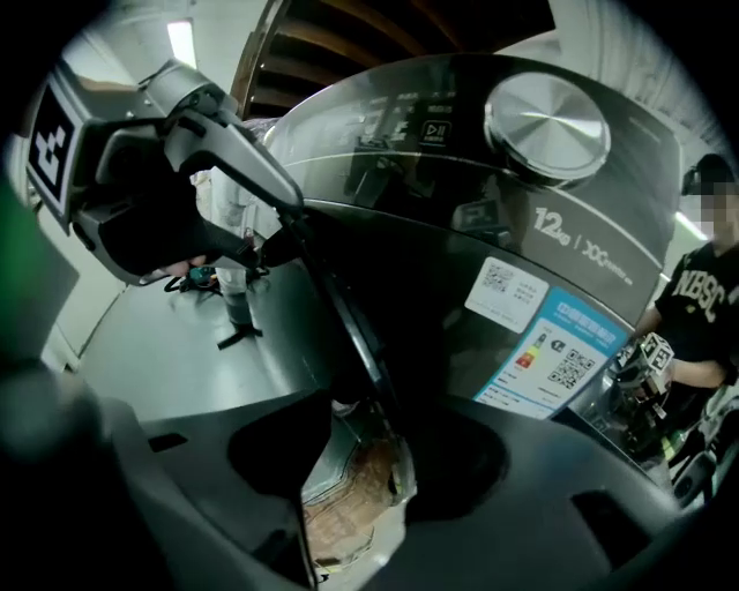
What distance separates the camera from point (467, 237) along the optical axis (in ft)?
0.282

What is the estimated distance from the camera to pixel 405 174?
0.095 m

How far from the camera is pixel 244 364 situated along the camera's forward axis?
0.710m

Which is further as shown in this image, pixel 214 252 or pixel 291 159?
pixel 291 159

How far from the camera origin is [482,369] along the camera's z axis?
3.85 inches

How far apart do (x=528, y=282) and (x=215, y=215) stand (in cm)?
105.8

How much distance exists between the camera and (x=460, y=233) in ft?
0.287

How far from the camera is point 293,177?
170 mm

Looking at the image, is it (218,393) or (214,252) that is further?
(218,393)

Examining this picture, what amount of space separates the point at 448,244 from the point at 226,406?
913 mm

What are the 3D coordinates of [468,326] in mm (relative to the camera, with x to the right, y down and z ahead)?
(60, 15, 98)

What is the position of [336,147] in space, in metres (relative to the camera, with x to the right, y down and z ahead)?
(-0.028, -0.133, 0.120)

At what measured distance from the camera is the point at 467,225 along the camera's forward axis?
8.3 centimetres

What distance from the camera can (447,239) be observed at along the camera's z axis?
0.093 metres

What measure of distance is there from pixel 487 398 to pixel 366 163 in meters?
0.190

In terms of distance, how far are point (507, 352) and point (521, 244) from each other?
0.203ft

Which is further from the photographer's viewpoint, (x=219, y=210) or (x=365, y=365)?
(x=219, y=210)

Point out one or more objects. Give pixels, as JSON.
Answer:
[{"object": "silver knob", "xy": [545, 109]}]
